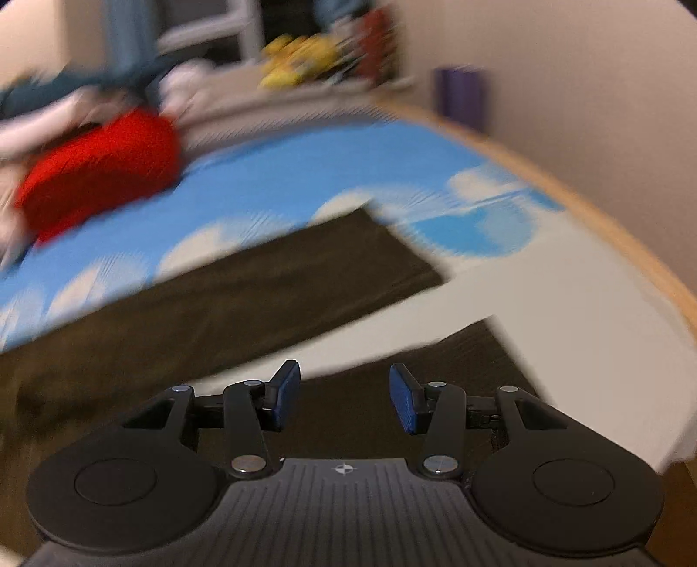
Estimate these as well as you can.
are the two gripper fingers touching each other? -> No, they're open with a gap between them.
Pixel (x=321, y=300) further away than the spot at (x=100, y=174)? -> No
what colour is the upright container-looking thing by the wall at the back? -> dark purple
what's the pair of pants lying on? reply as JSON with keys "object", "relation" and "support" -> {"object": "pants", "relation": "on", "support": "bed"}
